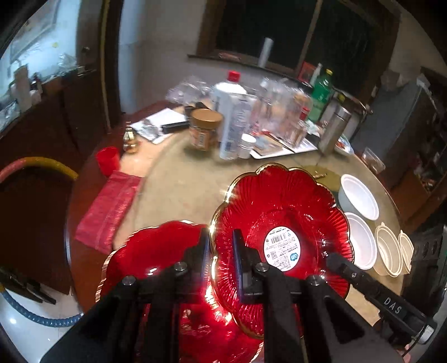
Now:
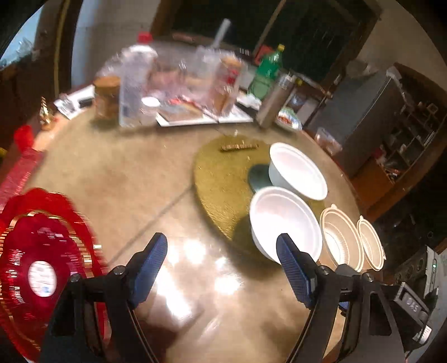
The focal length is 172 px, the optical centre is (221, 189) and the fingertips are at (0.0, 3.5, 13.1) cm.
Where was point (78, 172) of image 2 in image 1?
[189, 200]
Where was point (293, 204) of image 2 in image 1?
[359, 225]
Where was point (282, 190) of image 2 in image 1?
[352, 215]
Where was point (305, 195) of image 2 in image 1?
[365, 217]
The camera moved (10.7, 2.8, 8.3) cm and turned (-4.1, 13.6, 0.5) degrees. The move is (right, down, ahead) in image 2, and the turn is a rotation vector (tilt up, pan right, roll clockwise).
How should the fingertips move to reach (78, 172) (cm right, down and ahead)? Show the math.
In image 1: (189, 200)
Lens distortion: too large to triangulate
Depth ≈ 21.5 cm
Right of the camera ≈ -24.2 cm
Down from the camera ≈ -2.8 cm
Offset = (right, down, depth) − fingertips = (-24.2, -2.8, 21.5) − (0.0, 3.5, 13.1) = (-24.2, -6.3, 8.4) cm
Between the fingers? no
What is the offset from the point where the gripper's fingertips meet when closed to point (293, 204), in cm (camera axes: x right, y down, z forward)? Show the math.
In image 1: (359, 225)
Lens distortion: too large to triangulate
Depth ≈ 25.9 cm
Right of the camera ≈ 11.5 cm
Down from the camera ≈ 2.5 cm
Offset = (right, down, depth) − fingertips = (11.5, 2.5, 25.9) − (0.0, 3.5, 13.1) = (11.5, -1.0, 12.8) cm
Between the fingers? no
